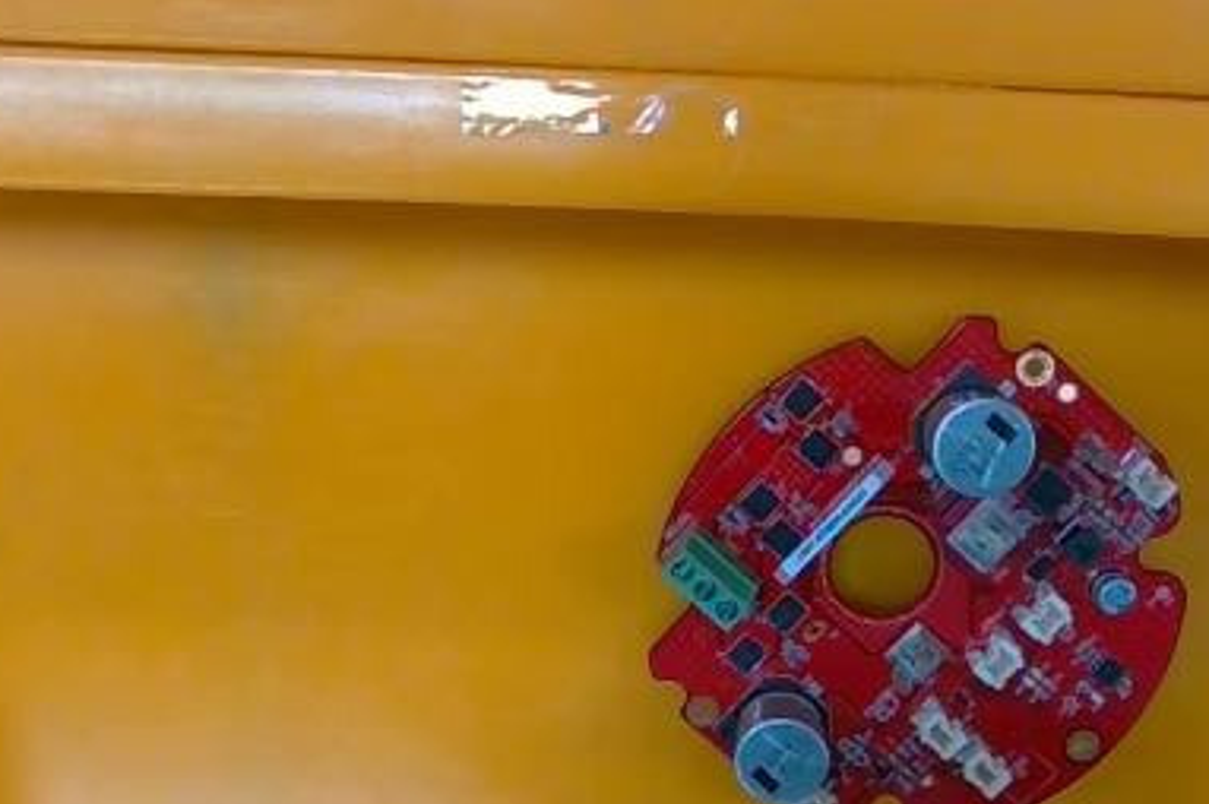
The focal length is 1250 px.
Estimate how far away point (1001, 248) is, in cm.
20.7
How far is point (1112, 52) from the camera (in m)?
0.136
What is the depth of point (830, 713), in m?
0.226
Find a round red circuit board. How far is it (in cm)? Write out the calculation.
Position in the image: (922, 580)
Edge pixels: (738, 769), (1105, 402)
Size in pixels = sqrt((1105 - 738)**2 + (769 - 402)**2) = 519 px
True size ~ 8.8 cm
Distance = focal length * true size / size in pixels = 1250 * 8.8 / 519 = 21.2 cm
